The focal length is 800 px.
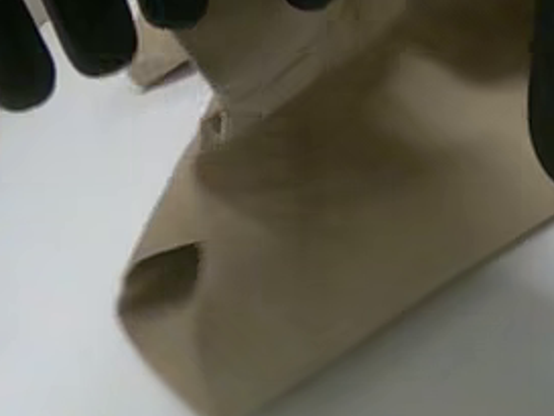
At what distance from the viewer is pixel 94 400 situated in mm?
259

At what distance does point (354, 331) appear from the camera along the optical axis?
0.685 feet

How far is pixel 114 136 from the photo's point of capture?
39.1 cm

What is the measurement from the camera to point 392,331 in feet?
0.678

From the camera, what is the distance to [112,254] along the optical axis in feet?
1.030

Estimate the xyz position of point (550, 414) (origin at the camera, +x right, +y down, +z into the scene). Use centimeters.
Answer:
(5.6, 4.2, 16.7)

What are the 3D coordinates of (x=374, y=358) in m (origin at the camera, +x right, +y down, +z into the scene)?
(0.024, 0.038, 0.204)

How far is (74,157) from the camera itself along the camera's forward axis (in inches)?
15.89

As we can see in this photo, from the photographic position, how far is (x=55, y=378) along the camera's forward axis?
0.920 ft

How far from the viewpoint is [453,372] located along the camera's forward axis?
0.187 m

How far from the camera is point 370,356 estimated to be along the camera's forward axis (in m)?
0.205
